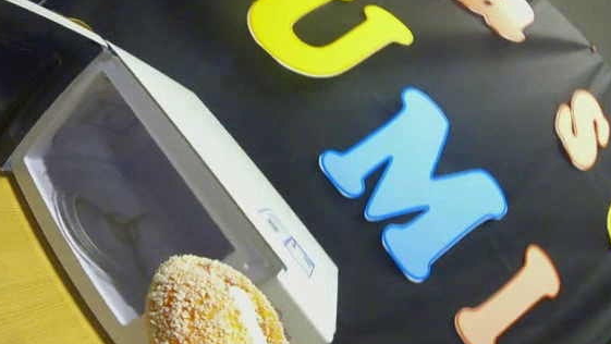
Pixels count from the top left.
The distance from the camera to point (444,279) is 65 cm.
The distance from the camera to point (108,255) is 36 cm.
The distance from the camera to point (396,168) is 69 cm.
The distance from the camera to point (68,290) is 31 cm.
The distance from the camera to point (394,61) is 71 cm.
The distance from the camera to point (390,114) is 70 cm.
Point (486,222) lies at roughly 67 cm from the camera.
